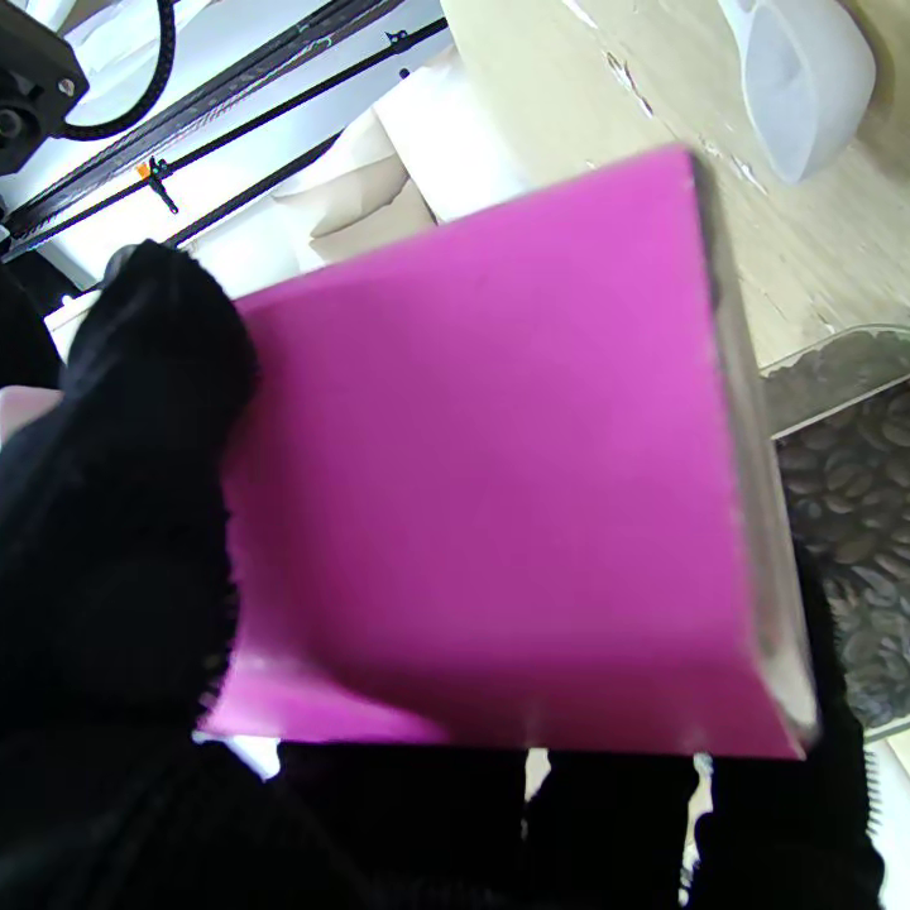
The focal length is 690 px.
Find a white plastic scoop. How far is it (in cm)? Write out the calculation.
Position in the image: (803, 78)
Edges: (744, 96), (878, 63)
Apparent span = sqrt((878 - 744)^2 + (96 - 63)^2) = 138 px
True span: about 3.6 cm
Distance from the camera = focal length * true span / apparent span = 690 * 3.6 / 138 = 18.0 cm
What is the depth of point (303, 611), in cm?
9.1
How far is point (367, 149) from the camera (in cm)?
98.3
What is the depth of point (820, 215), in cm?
25.0
